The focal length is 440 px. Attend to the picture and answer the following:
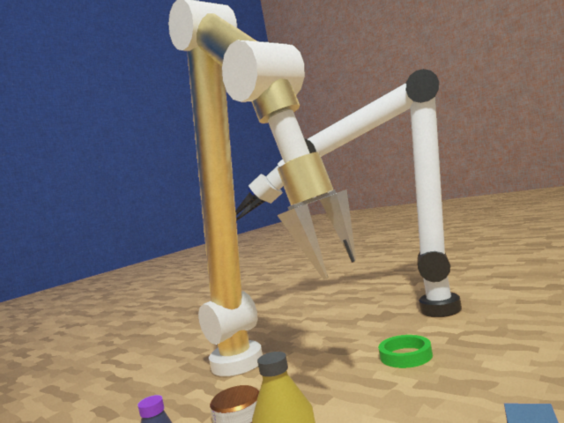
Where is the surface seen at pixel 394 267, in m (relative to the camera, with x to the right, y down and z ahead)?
(0.403, 0.201, 1.576)

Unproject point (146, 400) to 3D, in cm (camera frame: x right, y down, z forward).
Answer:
(-17.0, 23.8, 55.2)

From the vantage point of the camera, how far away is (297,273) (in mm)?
1780

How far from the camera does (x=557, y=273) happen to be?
116.7cm

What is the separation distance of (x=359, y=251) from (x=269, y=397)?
1614 mm

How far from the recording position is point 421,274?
1.015 meters

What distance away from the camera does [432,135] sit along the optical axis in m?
0.990

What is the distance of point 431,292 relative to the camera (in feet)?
3.376

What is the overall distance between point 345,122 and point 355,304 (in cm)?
50.5

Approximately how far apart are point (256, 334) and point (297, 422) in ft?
2.356

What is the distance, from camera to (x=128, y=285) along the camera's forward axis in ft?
7.470

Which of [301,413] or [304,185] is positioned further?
[304,185]

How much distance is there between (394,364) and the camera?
80.4 centimetres

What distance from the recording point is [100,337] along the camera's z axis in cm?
138.2

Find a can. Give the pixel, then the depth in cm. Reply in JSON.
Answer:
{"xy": [234, 404], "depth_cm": 70.3}

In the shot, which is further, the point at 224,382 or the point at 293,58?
the point at 224,382

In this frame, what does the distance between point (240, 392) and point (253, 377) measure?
5.34 inches

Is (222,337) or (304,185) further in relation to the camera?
(222,337)
